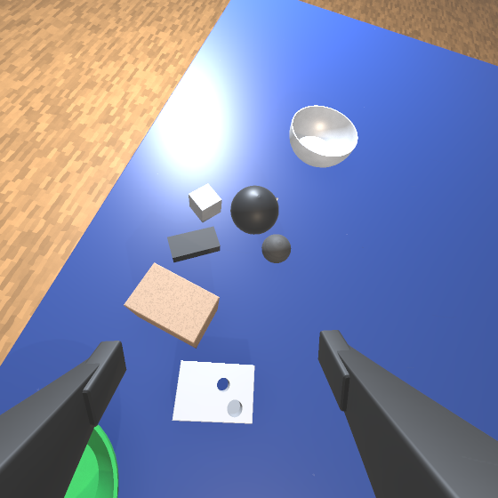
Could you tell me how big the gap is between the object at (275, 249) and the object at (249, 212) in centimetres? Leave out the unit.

0.8

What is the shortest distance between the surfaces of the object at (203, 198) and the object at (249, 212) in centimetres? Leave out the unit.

1.4

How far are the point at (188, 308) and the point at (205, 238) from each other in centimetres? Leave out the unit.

11.6

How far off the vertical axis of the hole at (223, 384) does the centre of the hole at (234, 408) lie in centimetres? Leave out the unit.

2.5

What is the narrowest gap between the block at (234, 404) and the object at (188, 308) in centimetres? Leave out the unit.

1.5

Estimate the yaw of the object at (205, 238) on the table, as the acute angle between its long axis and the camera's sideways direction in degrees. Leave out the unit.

19

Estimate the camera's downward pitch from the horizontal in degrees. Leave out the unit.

65

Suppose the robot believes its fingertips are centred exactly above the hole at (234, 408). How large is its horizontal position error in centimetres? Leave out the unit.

4.9

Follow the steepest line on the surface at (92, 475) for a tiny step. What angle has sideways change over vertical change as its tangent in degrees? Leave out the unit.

90

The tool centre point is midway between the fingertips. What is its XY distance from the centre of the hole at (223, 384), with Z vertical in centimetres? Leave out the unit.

2.4

